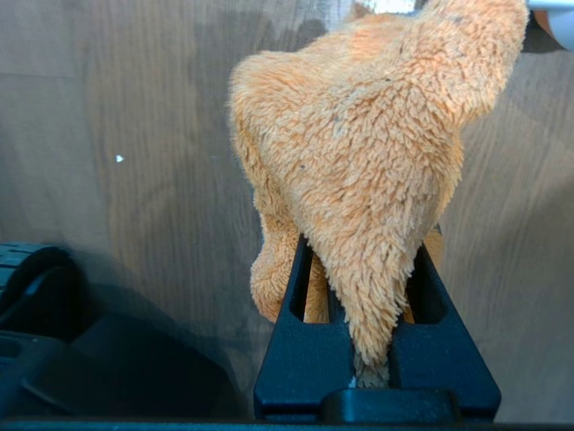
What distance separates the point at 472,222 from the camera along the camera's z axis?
1.424 ft

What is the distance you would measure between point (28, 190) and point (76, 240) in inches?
2.98

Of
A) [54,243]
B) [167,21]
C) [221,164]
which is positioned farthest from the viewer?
[54,243]

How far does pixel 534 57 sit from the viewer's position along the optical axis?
356mm

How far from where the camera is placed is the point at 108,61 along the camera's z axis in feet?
1.297

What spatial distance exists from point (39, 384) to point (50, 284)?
0.174 metres

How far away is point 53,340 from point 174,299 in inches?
7.28

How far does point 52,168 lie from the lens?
1.477ft

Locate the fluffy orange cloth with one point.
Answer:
(370, 150)

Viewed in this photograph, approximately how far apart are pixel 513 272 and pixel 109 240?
0.504m

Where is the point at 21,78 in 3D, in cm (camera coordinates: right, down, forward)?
(-27.3, -14.1, 41.1)

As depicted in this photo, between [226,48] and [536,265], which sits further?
[536,265]

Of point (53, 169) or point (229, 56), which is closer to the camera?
point (229, 56)

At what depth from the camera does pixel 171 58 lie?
388 millimetres

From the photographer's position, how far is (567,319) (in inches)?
19.06

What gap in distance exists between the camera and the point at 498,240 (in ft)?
1.451

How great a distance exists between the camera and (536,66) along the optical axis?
360 millimetres

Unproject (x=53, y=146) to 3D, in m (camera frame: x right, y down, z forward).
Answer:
(-0.257, -0.075, 0.439)
